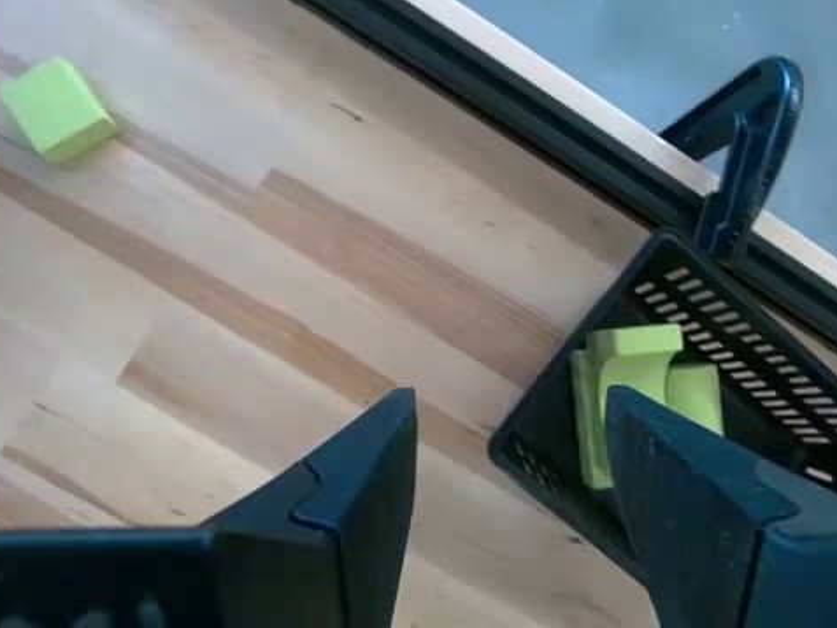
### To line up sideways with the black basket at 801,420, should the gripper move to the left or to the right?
right

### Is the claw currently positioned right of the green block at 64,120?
yes

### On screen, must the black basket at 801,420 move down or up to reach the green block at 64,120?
up

